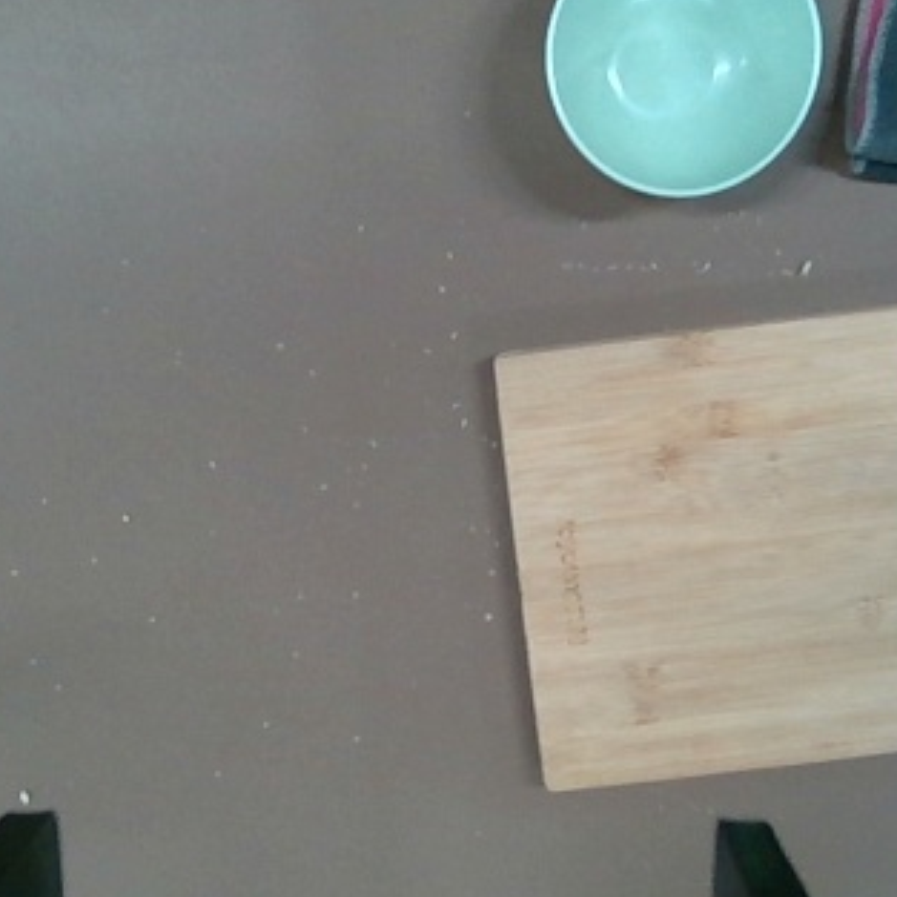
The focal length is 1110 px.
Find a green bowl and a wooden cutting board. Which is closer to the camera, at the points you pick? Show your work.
Green bowl: pixel (683, 35), depth: about 51.2 cm
Wooden cutting board: pixel (755, 597), depth: about 57.0 cm
Comparison: 51.2 < 57.0
Answer: green bowl
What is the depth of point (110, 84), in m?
0.532
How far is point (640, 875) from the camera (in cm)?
62.1
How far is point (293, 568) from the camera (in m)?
0.583
